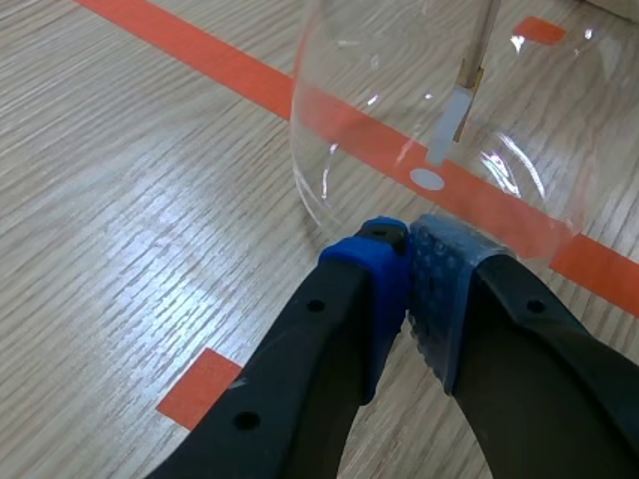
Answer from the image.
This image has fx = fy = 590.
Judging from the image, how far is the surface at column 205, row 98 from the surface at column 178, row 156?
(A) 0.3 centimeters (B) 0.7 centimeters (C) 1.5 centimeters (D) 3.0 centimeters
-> (D) 3.0 centimeters
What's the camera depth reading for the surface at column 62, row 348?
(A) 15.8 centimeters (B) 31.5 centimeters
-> (A) 15.8 centimeters
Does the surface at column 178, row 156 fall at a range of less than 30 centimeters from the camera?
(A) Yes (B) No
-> (A) Yes
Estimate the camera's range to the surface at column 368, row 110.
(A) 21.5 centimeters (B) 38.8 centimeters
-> (A) 21.5 centimeters
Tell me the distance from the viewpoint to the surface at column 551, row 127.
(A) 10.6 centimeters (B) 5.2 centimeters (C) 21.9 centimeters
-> (C) 21.9 centimeters
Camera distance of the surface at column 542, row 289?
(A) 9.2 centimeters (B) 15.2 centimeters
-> (A) 9.2 centimeters
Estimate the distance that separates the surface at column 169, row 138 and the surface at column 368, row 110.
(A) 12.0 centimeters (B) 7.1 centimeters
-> (B) 7.1 centimeters
